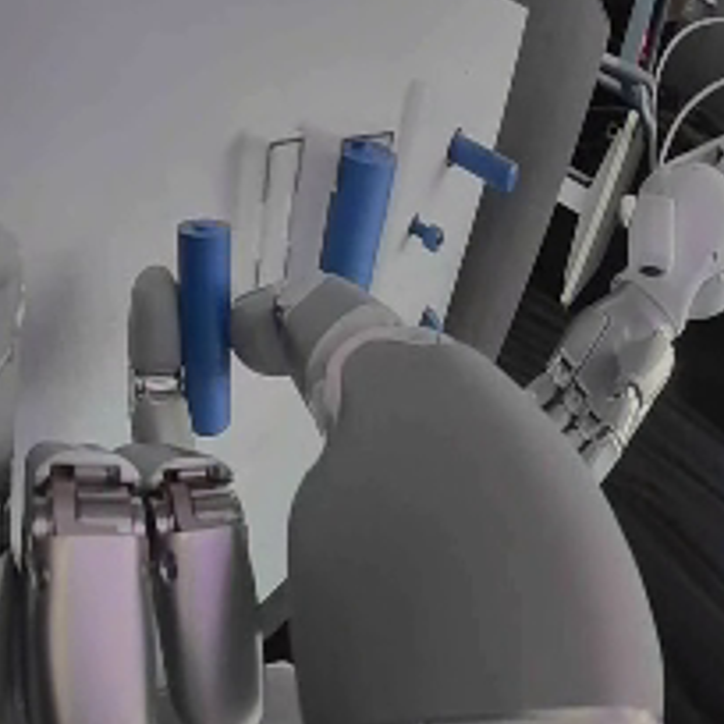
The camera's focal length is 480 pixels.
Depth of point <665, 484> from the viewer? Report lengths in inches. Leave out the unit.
73.4
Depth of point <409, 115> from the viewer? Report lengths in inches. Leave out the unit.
9.7
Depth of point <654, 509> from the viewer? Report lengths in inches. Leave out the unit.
68.8
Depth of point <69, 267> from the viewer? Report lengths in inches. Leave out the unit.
4.7
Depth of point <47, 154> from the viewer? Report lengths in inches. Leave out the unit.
4.0
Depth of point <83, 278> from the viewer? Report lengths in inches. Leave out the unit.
5.0
